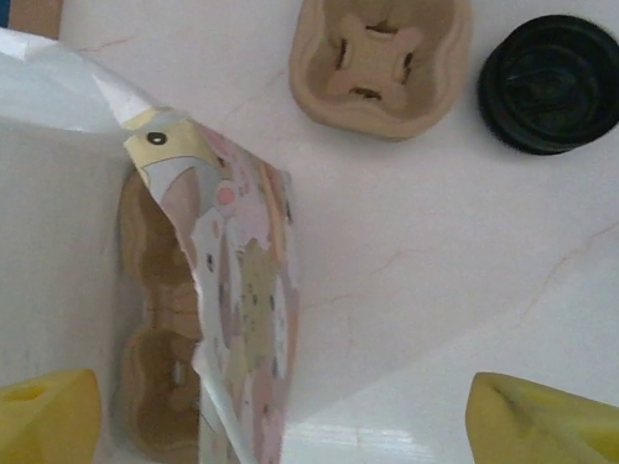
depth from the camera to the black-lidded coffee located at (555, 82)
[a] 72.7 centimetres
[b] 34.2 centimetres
[b] 34.2 centimetres
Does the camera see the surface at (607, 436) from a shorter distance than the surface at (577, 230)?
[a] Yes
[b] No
[a] Yes
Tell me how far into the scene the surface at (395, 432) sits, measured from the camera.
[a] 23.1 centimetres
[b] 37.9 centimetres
[b] 37.9 centimetres
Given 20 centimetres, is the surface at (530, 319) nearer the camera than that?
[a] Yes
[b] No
[b] No
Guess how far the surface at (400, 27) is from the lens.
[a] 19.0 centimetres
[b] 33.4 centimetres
[b] 33.4 centimetres
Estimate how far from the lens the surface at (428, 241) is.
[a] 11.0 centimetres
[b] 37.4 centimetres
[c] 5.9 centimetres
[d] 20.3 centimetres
[b] 37.4 centimetres
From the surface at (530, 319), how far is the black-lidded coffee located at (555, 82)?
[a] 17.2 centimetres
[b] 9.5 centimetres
[a] 17.2 centimetres
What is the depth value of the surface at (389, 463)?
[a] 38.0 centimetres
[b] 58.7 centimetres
[a] 38.0 centimetres
